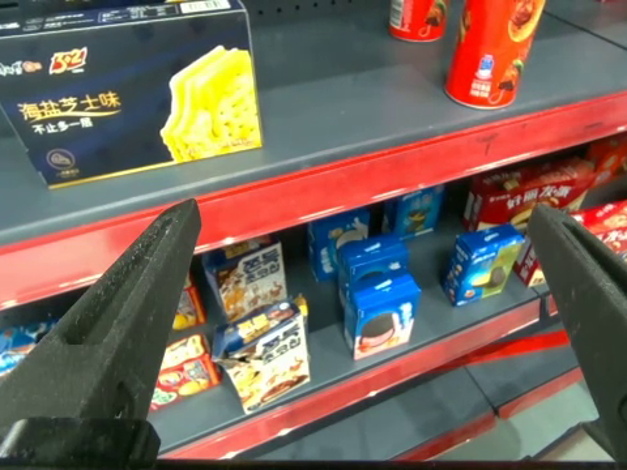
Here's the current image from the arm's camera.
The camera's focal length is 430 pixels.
what is distance of the surface at (477, 321) to the camera
Measure in centimeters. Don't use digits.
Seventy-one centimetres.
How far away does the surface at (298, 401) sit from the point where this was shot, in centimeters? Don't use digits.
Sixty-two centimetres.
The surface at (600, 362) vs the surface at (354, 311): is the first one farther from the camera?
Nope.
In the actual world, the surface at (477, 321) is how far from the surface at (349, 80), in centimeters? Don't use digits.
Fifty centimetres.
